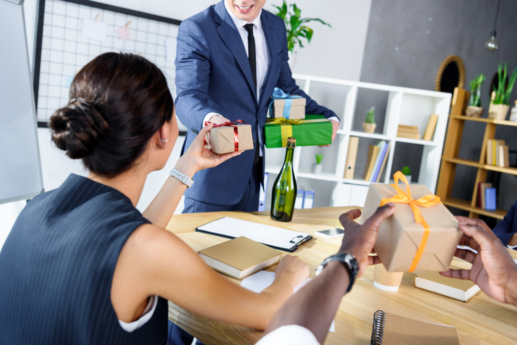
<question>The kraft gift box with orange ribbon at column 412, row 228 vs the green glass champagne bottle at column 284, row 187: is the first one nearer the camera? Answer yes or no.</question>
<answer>Yes</answer>
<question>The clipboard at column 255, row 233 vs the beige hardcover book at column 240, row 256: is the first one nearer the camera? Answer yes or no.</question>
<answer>No</answer>
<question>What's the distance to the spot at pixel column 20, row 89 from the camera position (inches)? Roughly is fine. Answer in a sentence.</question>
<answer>The estimated depth of the spot at pixel column 20, row 89 from the camera is 79 in.</answer>
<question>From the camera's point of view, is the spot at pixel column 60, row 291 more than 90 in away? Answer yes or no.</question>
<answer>No</answer>
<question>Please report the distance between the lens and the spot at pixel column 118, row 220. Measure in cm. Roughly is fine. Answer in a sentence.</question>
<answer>The distance from the camera to the spot at pixel column 118, row 220 is 95 cm.</answer>
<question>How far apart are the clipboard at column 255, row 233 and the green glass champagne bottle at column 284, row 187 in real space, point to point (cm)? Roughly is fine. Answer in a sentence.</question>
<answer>Measured in 3D, the distance from the clipboard at column 255, row 233 to the green glass champagne bottle at column 284, row 187 is 26 cm.</answer>
